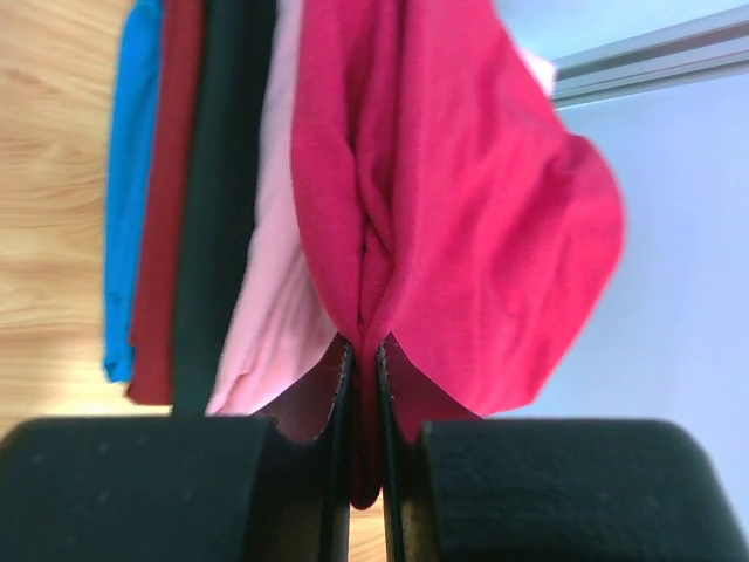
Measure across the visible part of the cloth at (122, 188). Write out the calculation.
Actual span ≈ 1.8 cm
Opposite edges: (105, 187), (147, 191)
Apparent span = sqrt((147 - 105)^2 + (191 - 187)^2) = 42 px
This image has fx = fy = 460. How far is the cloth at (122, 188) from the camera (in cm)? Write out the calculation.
Distance from the camera = focal length * actual span / apparent span = 460 * 1.8 / 42 = 19.7 cm
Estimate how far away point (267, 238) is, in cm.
16.0
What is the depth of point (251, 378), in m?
0.16
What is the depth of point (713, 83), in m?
0.30
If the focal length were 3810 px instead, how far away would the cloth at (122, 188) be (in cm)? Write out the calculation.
Distance from the camera = focal length * actual span / apparent span = 3810 * 1.8 / 42 = 163.3 cm
